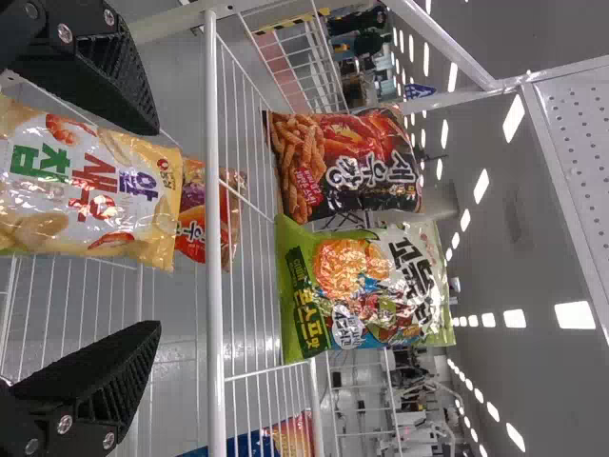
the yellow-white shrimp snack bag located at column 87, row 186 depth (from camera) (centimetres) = 42.5
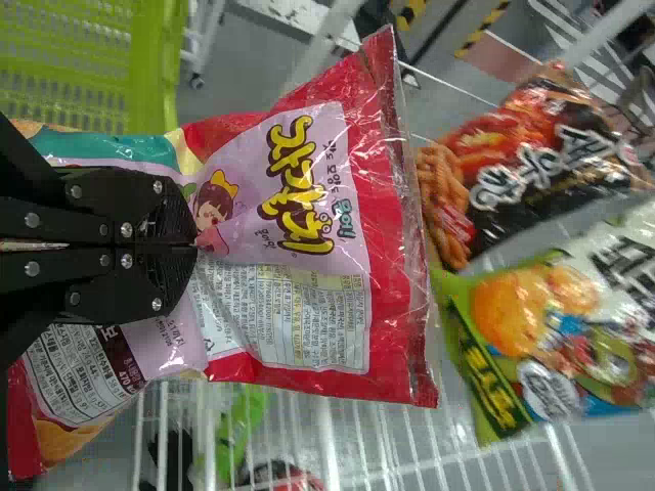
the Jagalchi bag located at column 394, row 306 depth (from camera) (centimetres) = 15.5
